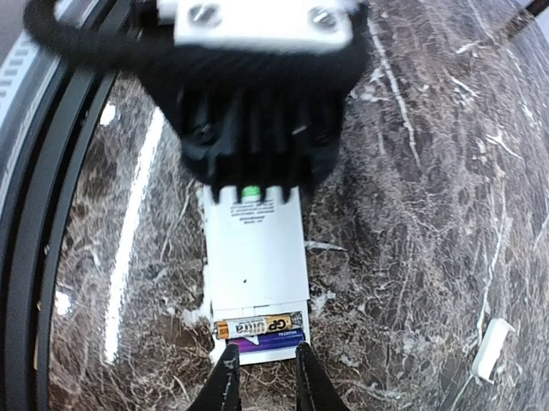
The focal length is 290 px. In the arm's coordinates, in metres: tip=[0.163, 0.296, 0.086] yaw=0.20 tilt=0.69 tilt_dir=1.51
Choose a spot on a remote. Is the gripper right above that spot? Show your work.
Remote: pixel (256, 257)
Where the gripper would land: (245, 324)
Offset right in the image ≈ 0.006 m
Offset up in the image ≈ 0.038 m
Image right, in the arm's axes = (cos(yaw), sin(yaw)) = (cos(0.20), sin(0.20)) = (0.980, 0.199)
Image up, in the arm's axes = (-sin(yaw), cos(yaw)) = (-0.199, 0.980)
Move = offset right · image right + offset up · image up = 0.006 · (0.980, 0.199) + 0.038 · (-0.199, 0.980) = (-0.002, 0.038) m
New position = tip + move = (0.163, 0.296) + (-0.002, 0.038) = (0.161, 0.334) m
Length of the move = √((-0.002)² + 0.038²) = 0.038 m
Lined up (within 0.02 m)? 0.038 ≥ 0.02, so no
